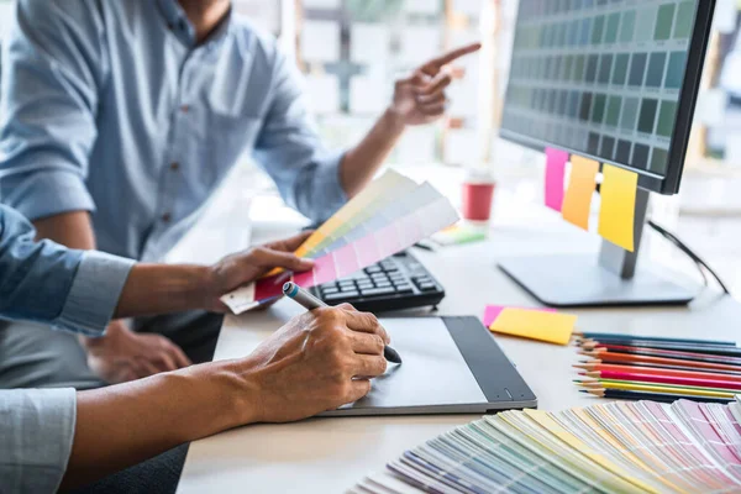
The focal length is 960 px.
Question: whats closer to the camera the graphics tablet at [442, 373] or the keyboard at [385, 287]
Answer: The graphics tablet.

